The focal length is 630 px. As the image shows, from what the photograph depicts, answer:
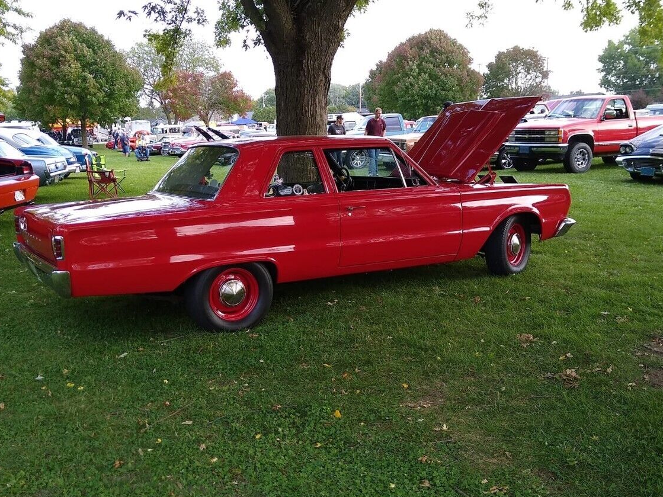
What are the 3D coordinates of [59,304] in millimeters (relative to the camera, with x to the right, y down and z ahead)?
(-2558, 529, 5920)

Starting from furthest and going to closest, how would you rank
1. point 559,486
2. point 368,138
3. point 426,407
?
1. point 368,138
2. point 426,407
3. point 559,486

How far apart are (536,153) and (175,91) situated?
5615 centimetres

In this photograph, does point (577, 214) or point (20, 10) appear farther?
point (20, 10)

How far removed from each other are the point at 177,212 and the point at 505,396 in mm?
2675

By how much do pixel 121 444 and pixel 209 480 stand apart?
0.64m

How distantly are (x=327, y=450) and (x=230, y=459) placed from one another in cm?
52

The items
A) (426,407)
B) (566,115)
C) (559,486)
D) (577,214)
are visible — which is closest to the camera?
(559,486)

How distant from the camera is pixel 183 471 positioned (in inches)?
125

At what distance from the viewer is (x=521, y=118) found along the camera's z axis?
673 cm

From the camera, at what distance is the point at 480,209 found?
20.4 feet

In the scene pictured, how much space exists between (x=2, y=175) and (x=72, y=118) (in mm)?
33429

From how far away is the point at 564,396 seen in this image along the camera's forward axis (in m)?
3.94

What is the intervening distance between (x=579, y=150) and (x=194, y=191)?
43.7 feet

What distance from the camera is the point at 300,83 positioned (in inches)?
309

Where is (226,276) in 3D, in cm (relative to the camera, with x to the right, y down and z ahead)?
(-86, 23, 512)

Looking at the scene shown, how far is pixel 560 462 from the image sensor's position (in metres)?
3.25

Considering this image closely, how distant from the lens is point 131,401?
3.95m

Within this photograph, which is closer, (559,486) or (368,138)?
(559,486)

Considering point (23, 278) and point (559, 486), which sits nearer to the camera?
point (559, 486)

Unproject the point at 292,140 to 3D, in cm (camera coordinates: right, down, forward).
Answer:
(-34, -95, 554)

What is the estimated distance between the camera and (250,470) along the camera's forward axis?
3195mm

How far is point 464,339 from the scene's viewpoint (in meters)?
4.94
